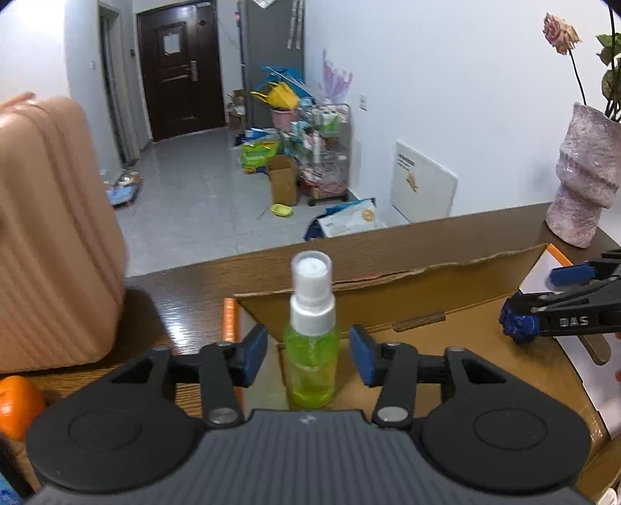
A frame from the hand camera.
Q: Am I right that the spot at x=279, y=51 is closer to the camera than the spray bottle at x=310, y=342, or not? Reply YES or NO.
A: NO
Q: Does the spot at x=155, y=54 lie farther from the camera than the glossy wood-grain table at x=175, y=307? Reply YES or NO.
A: YES
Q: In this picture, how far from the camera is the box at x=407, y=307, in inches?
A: 9.6 in
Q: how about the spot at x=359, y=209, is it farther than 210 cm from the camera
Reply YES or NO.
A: NO
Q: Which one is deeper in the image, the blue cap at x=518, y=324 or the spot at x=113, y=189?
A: the spot at x=113, y=189
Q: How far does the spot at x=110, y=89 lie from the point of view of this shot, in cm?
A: 225.4 cm
